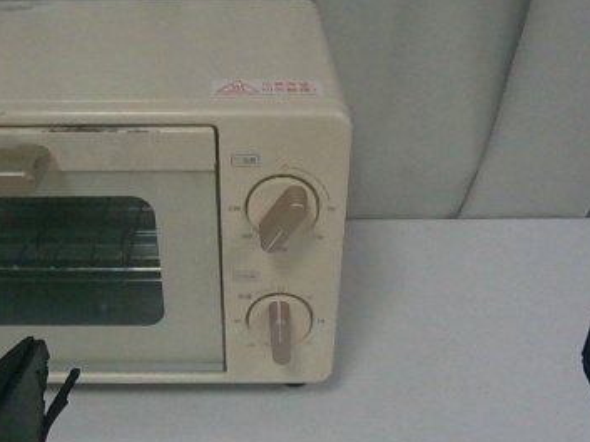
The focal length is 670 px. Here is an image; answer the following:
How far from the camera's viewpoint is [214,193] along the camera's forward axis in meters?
0.327

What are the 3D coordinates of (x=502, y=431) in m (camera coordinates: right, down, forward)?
(0.124, 0.126, 0.419)

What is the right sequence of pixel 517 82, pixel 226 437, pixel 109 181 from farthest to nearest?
pixel 517 82, pixel 226 437, pixel 109 181

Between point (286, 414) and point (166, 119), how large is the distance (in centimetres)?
20.9

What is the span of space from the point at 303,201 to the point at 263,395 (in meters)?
0.162

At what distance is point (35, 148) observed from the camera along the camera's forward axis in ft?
0.983

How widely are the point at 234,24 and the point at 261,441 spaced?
0.257 metres

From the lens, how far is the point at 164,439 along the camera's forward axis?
1.301 ft

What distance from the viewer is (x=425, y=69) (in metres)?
0.519

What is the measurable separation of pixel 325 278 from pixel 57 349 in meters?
0.163

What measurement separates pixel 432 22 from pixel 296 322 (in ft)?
0.840

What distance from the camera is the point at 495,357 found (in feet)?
1.549

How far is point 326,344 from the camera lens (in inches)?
15.31

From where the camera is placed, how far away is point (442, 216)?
610 millimetres

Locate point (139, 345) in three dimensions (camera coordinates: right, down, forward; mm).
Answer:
(-91, 72, 385)

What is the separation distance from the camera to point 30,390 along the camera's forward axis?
3.57 inches

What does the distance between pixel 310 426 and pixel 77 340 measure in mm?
149

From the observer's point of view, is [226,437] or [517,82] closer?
[226,437]

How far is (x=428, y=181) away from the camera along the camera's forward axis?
1.920 ft

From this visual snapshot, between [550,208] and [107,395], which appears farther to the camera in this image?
[550,208]

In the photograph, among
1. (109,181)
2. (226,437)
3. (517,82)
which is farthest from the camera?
(517,82)

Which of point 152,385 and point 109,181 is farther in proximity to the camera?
point 152,385

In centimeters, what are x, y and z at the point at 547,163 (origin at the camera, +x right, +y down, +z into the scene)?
(20.8, -4.8, 56.9)
